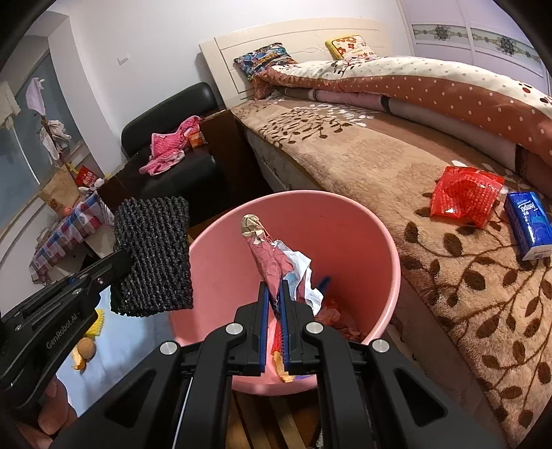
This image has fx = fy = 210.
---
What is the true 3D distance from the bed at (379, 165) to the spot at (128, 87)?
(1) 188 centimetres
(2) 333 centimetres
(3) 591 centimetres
1

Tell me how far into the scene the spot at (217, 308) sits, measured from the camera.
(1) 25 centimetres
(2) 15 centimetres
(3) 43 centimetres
1

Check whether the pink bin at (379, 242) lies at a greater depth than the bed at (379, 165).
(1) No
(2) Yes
1

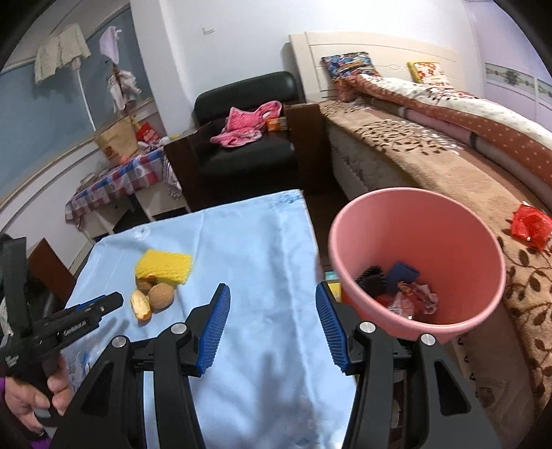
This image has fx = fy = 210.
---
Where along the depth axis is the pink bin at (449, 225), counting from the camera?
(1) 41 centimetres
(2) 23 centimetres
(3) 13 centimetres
2

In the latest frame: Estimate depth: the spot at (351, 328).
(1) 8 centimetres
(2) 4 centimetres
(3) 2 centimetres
1

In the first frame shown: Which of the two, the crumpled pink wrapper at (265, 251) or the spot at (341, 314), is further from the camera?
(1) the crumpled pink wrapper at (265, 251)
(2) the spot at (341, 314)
2

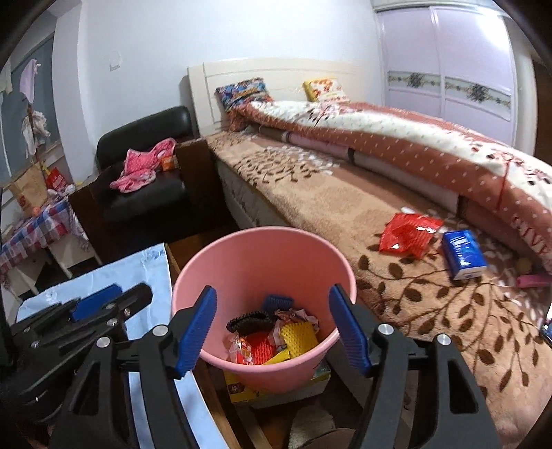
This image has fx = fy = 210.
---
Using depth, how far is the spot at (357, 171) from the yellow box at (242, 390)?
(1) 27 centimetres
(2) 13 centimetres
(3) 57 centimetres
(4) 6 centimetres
3

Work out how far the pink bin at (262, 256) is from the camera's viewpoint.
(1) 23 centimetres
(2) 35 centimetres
2

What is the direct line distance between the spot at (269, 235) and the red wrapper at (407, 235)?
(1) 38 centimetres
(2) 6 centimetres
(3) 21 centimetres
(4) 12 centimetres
3

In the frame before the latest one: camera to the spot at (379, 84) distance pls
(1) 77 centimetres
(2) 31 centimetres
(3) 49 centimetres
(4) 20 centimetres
1

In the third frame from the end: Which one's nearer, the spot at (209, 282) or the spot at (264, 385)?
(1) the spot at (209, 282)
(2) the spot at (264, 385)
2

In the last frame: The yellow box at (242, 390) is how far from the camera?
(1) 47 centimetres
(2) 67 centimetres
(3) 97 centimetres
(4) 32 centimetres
4

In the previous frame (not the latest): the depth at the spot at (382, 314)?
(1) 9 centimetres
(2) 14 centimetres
2

